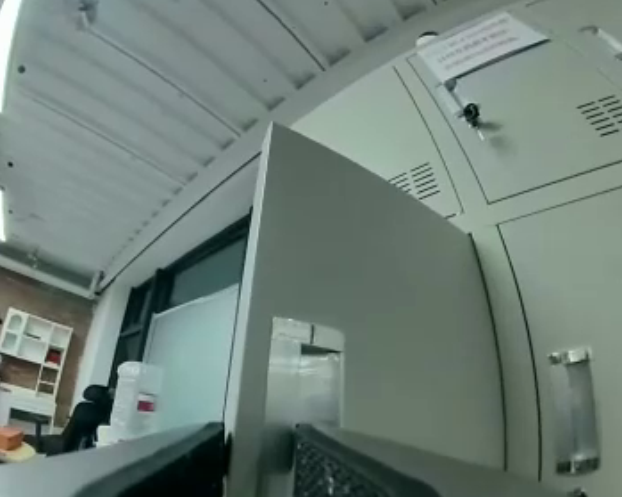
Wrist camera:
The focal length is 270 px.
the point at <57, 257> range from camera: 3.1m.
range to the point at <138, 48>: 1.3m.
further back: the point at <179, 63> or the point at <136, 273>: The point at <136, 273>.
the point at <141, 122> z-depth: 1.7m.
the point at <464, 219> depth: 0.3m.
